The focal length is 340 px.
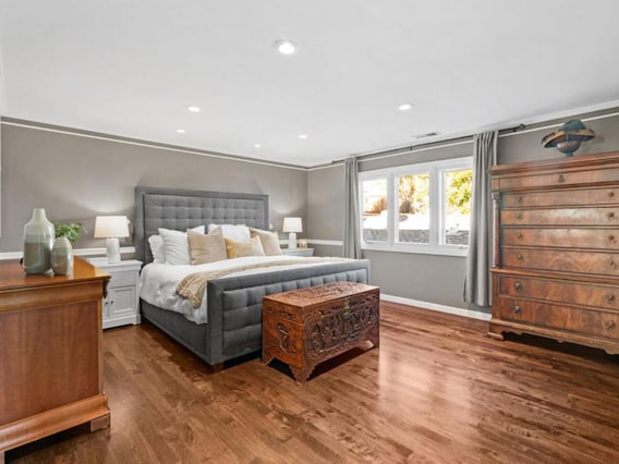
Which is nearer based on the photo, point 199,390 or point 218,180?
point 199,390

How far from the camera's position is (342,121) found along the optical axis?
383cm

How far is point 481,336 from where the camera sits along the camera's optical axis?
358 centimetres

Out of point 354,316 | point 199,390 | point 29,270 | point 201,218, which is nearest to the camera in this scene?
point 29,270

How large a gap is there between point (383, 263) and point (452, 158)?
1856mm

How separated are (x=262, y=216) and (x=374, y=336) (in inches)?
121

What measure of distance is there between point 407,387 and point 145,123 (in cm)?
384

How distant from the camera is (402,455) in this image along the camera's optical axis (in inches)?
69.4

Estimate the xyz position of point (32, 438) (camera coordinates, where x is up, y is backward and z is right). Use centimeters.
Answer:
(-109, -186, -146)

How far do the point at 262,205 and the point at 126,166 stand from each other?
202 cm

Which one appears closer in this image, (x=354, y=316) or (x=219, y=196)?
(x=354, y=316)

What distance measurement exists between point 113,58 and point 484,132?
12.5 ft

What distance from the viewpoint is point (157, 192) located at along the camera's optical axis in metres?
4.62

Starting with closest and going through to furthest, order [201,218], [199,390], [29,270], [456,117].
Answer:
[29,270], [199,390], [456,117], [201,218]

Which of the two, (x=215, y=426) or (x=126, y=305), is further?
(x=126, y=305)

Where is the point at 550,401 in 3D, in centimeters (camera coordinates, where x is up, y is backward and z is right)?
(-116, -226, 166)

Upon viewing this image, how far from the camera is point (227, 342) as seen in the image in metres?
2.83

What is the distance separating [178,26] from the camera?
2032mm

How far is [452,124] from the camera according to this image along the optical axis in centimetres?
389

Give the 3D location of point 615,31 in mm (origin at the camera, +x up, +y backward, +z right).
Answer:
(1217, -1974, 1851)

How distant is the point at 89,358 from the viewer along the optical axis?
2060 mm

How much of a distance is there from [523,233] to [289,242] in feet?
12.0

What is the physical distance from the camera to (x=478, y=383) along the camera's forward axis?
2532mm
